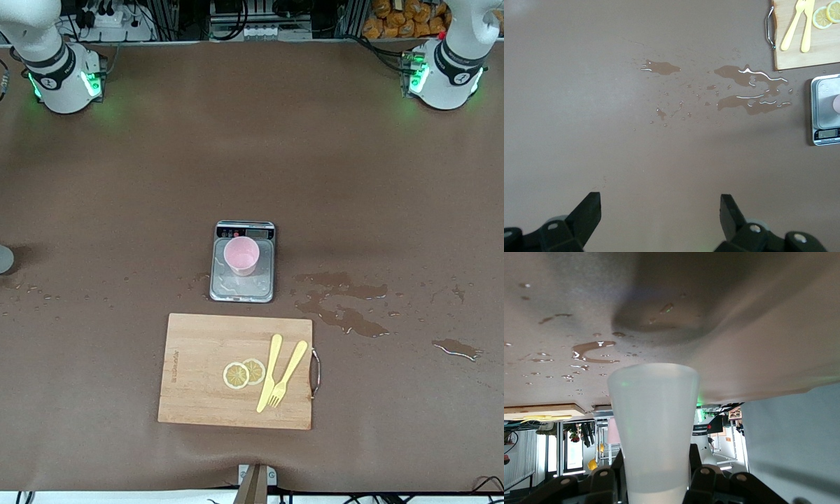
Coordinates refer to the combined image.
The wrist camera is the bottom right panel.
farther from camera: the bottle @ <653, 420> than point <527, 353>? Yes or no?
no
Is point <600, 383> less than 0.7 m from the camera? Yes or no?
yes
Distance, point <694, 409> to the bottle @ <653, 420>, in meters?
0.031 m
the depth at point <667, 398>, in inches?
4.9 in
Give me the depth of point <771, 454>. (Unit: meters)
1.798 m
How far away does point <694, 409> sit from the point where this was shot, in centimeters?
14.0 cm
